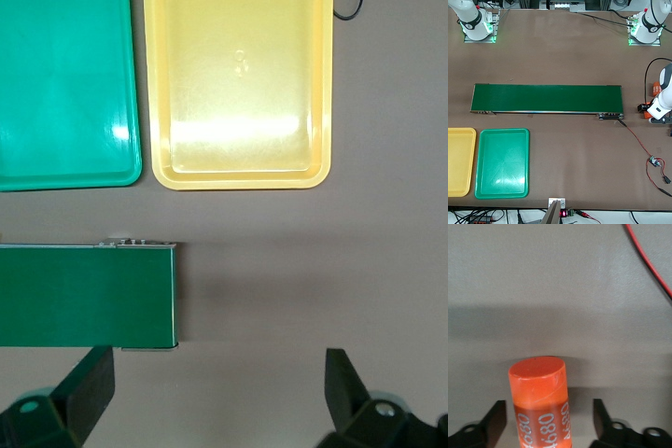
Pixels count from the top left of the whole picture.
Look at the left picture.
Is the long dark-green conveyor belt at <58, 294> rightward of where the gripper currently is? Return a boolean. false
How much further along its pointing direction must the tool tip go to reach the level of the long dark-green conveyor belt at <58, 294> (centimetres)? about 34.7 cm
